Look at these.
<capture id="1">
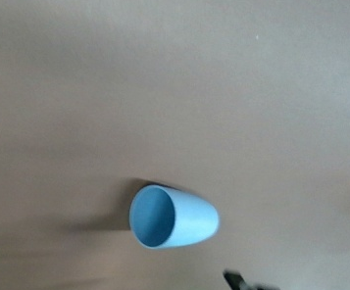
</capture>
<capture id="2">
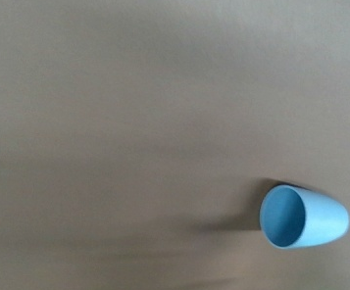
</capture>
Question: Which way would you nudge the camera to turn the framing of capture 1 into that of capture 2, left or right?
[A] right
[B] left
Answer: B

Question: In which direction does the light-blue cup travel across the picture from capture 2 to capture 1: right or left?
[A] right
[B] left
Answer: B

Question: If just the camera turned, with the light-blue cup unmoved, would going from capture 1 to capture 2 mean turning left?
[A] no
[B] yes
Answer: B

